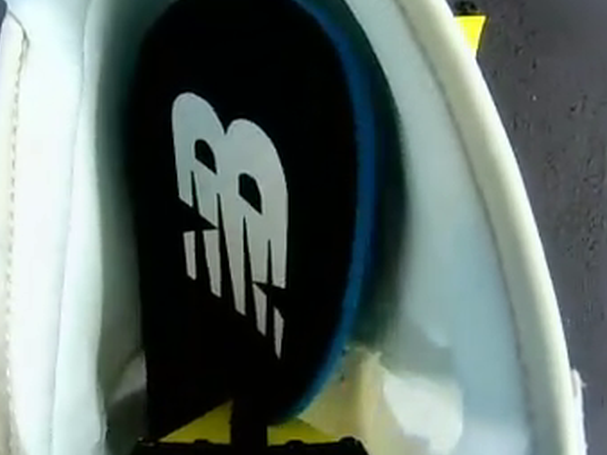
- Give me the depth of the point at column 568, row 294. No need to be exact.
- Roughly 11 centimeters.
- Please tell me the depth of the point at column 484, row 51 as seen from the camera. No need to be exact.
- Roughly 12 centimeters.
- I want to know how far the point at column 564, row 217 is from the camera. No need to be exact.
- Roughly 11 centimeters.
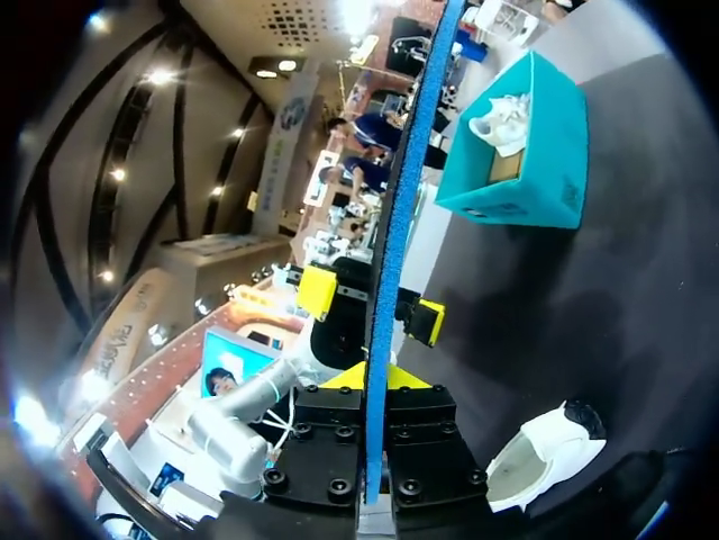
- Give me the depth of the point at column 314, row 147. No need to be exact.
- Roughly 592 centimeters.
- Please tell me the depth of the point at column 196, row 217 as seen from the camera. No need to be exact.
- Roughly 466 centimeters.
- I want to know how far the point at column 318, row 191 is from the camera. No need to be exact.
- Roughly 625 centimeters.
